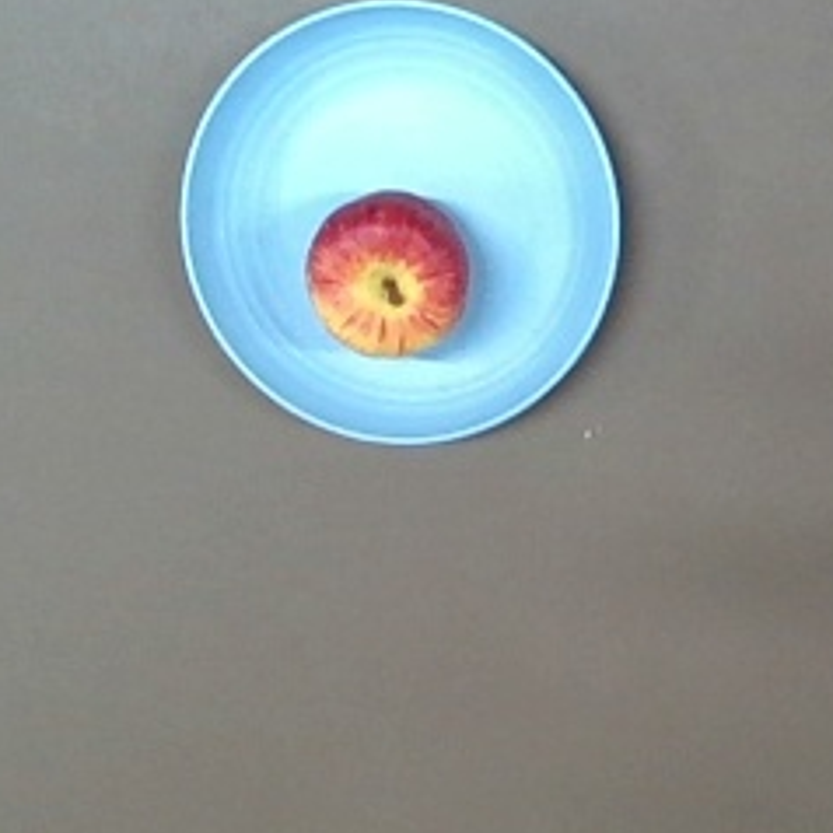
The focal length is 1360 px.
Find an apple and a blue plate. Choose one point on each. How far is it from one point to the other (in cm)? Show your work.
Apple: pixel (390, 271), depth ≈ 57.7 cm
Blue plate: pixel (383, 96), depth ≈ 61.7 cm
Offset in the image plane ≈ 8.5 cm
Depth offset = 61.7 - 57.7 = 4.0 cm
Straight-line distance = √(offset in the image plane² + depth offset²) = √(8.5² + 4.0²) = 9.4 cm
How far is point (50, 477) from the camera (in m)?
0.669
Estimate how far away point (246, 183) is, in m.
0.624
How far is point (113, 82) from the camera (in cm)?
62.7
